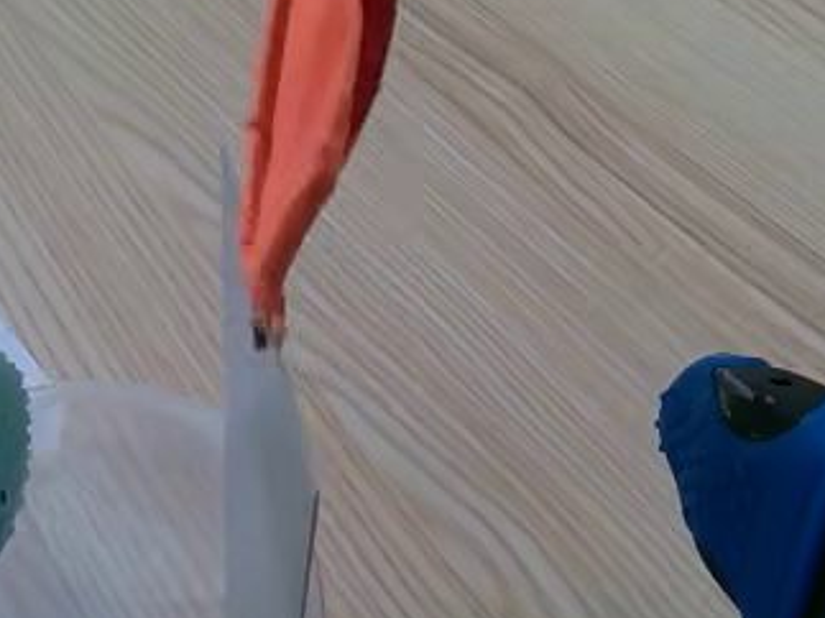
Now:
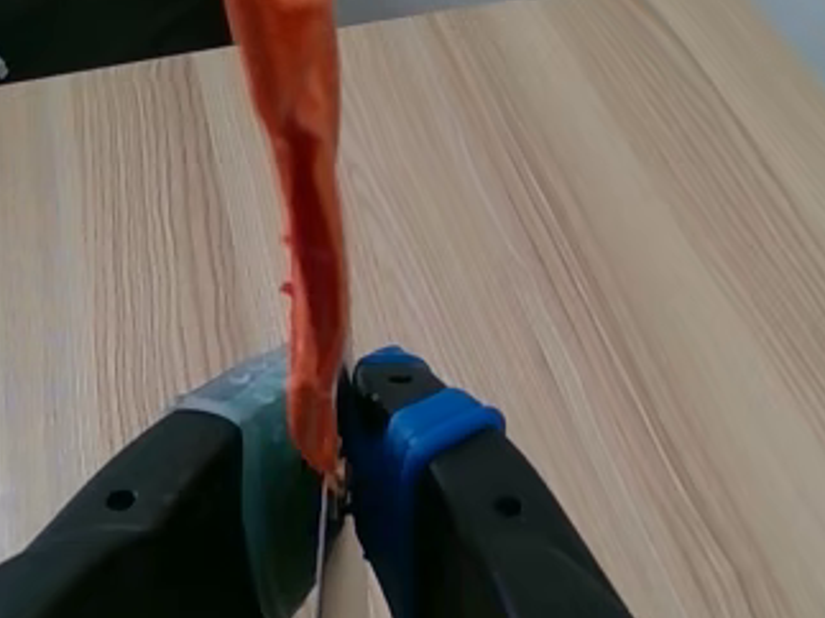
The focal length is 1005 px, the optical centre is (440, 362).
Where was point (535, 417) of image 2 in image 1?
[202, 30]
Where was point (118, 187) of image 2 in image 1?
out of view
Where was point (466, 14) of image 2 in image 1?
out of view
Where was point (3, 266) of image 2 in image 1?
out of view
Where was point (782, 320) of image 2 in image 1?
out of view
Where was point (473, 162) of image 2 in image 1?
out of view
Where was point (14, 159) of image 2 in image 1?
out of view
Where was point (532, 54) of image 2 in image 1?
out of view
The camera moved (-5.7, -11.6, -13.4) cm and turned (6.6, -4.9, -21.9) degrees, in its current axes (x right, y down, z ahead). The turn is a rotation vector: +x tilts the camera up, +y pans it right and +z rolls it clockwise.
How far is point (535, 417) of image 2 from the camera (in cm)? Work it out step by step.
Match in image 1: (202, 30)
Lens distortion: small
Corrected for the turn = (202, 30) rotated by (-6.6, 4.9, 21.9) degrees = (408, 109)
Disparity in y = 109 - 417 = -308 px
Pixels from centre = 109 - 362 = -253 px
Depth = (focal length · move down - pixels from centre · move ahead) / disparity = (1005 · (-11.6) - (-253) · (-13.4)) / (-308) = (-11658 - 3390.2) / (-308) = -15048.2 / (-308) = 48.9 cm
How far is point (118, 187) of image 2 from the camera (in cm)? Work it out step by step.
Match in image 1: out of view, so can't triangulate
Depth ≈ 59.2 cm
